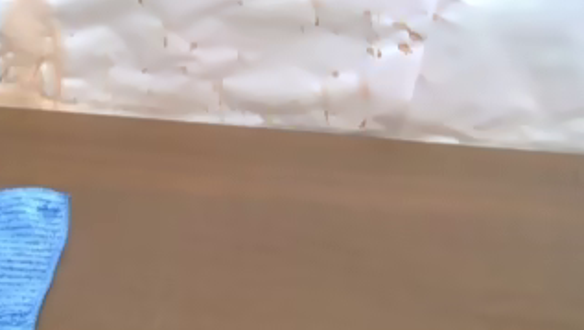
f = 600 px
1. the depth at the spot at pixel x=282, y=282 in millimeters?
About 410 mm.
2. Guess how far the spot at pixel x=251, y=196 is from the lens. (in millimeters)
About 507 mm.
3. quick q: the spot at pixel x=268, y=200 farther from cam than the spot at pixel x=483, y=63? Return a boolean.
False
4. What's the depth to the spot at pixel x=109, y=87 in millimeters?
About 593 mm.
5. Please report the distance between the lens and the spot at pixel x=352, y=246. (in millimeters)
About 470 mm.
